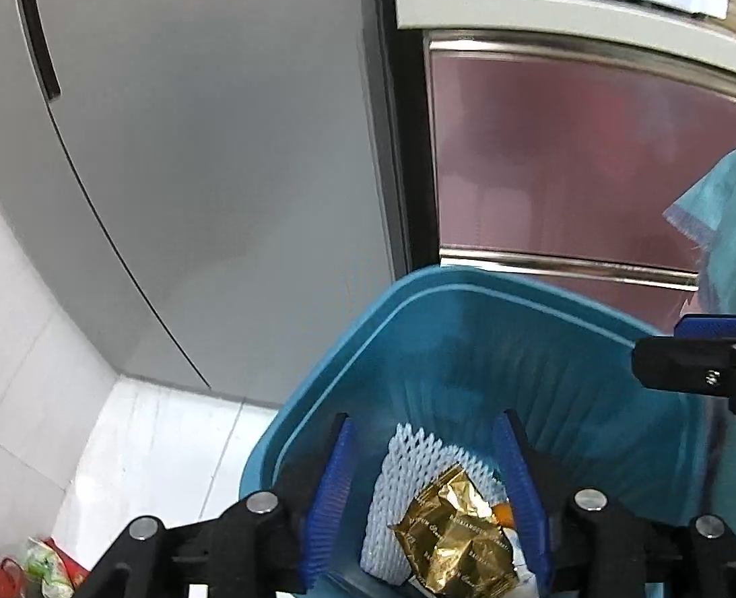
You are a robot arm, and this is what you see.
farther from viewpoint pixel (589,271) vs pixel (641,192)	Pixel (589,271)
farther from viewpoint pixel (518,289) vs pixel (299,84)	Pixel (299,84)
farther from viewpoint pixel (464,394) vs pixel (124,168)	Pixel (124,168)
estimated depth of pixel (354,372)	0.24 m
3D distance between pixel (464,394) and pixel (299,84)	0.36 m
